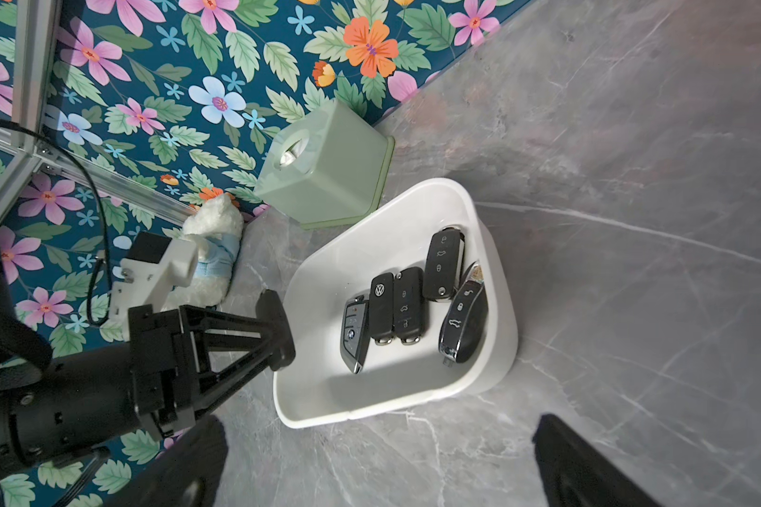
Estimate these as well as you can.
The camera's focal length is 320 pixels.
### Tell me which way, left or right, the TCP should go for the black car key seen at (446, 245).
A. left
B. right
B

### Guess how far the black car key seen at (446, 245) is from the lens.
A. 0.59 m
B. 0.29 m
B

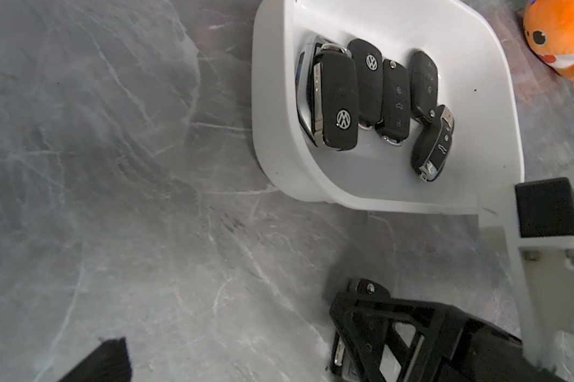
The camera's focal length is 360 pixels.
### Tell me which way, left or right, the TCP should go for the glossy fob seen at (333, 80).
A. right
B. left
A

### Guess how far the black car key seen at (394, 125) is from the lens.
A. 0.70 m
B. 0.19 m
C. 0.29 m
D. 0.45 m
C

